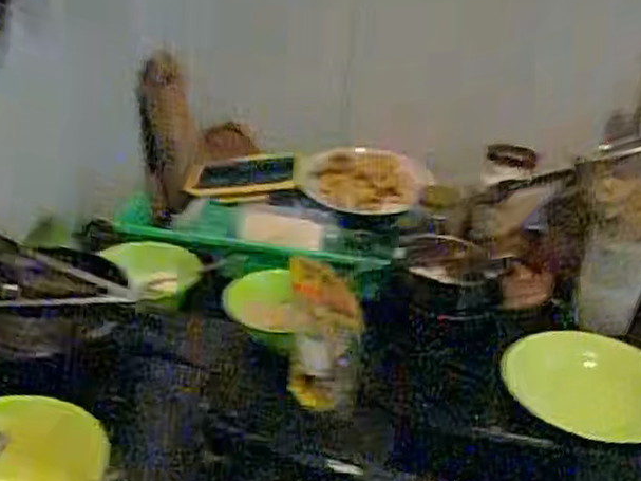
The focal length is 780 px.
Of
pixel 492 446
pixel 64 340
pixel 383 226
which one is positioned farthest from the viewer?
pixel 383 226

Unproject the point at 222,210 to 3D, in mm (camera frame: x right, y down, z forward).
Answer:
(-154, -45, 1246)

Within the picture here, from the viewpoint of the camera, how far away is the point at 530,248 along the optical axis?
1.077 meters

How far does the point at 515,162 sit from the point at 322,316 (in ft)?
1.379

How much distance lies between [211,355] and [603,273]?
0.580 m

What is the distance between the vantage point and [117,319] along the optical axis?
81.2 centimetres

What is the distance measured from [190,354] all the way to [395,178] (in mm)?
537

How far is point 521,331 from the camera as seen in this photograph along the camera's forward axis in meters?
1.113

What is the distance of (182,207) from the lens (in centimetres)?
123.7

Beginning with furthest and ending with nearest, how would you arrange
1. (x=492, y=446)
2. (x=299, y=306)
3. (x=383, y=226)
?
1. (x=383, y=226)
2. (x=299, y=306)
3. (x=492, y=446)

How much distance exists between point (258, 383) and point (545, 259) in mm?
455

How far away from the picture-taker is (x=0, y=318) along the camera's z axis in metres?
0.762

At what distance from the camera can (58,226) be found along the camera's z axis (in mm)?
1185

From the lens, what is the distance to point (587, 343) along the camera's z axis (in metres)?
1.013

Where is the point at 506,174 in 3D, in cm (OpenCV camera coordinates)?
(27.9, -9.7, 117.1)

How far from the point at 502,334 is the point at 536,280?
3.58 inches

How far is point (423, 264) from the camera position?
109.3 centimetres

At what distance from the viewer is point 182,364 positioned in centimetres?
86.4

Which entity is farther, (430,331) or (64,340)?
(430,331)

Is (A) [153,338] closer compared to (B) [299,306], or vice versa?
(A) [153,338]

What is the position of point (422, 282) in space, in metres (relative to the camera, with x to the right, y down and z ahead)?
(0.140, 0.059, 1.065)

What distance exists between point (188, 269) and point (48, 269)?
308 mm

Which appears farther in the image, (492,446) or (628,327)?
(628,327)
